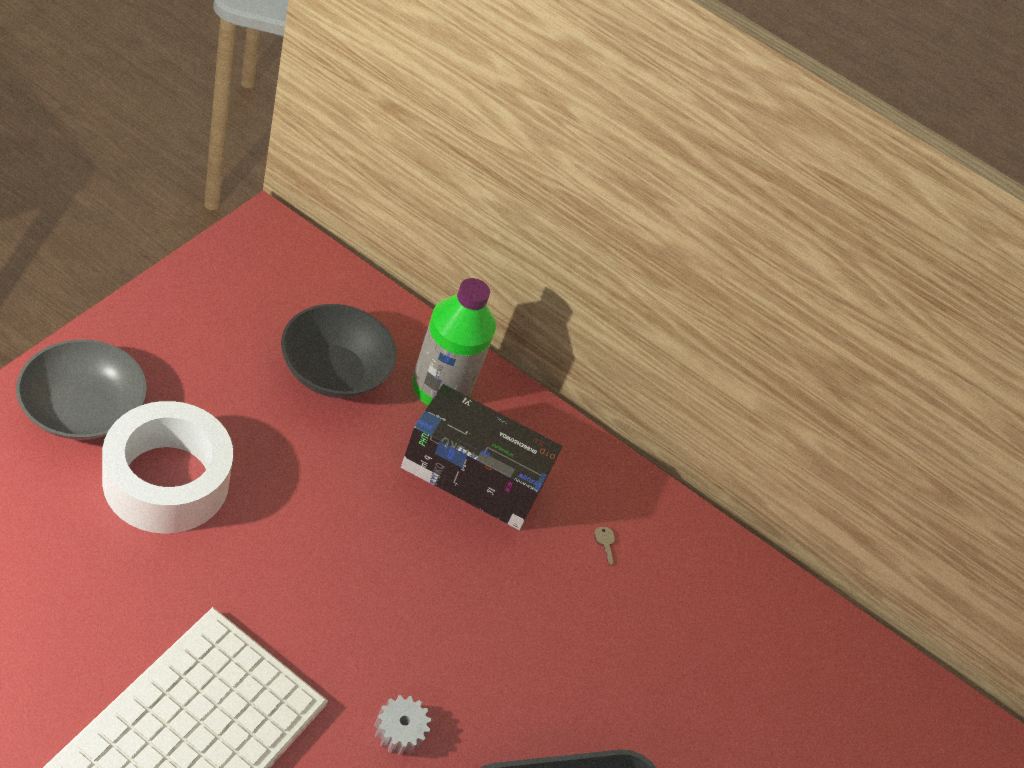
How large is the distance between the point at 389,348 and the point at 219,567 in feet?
0.965

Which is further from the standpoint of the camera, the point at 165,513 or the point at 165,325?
the point at 165,325

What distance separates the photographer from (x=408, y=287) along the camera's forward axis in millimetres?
1368

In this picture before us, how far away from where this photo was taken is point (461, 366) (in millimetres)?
1204

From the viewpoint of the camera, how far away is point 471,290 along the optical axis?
116.2 cm

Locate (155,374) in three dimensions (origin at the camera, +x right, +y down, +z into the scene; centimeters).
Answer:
(-35.3, -0.9, 119.4)

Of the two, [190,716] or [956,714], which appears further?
[956,714]

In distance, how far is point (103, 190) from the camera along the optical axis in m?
2.273

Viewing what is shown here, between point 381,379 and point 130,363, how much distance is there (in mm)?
242

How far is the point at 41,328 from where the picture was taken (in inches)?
80.52

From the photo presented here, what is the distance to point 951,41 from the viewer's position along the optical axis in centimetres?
345.3

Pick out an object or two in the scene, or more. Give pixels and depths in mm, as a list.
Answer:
- gear (402,725): 1016 mm
- key (605,541): 1205 mm

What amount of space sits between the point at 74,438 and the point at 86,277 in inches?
44.24

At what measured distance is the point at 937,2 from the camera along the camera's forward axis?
357.5 cm

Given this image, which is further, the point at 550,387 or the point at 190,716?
the point at 550,387

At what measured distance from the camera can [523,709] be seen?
107.5cm

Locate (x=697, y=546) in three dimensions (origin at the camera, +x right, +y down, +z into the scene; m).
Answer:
(0.190, 0.166, 1.235)

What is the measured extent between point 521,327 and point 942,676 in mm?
559
